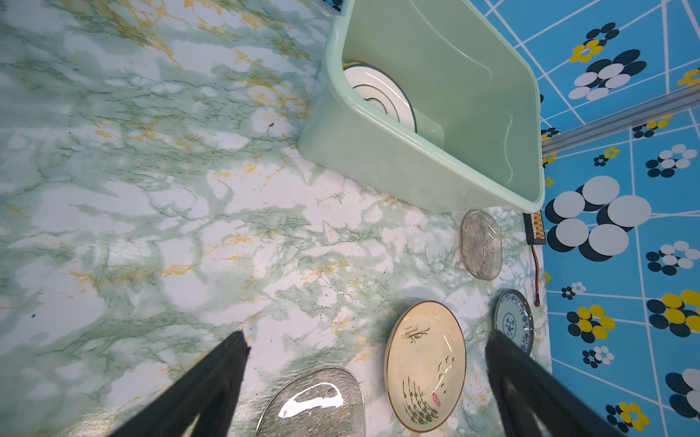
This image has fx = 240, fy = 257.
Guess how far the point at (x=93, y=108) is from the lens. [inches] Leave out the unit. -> 10.6
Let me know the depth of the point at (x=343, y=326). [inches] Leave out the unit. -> 14.6
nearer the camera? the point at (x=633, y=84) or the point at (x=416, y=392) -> point at (x=416, y=392)
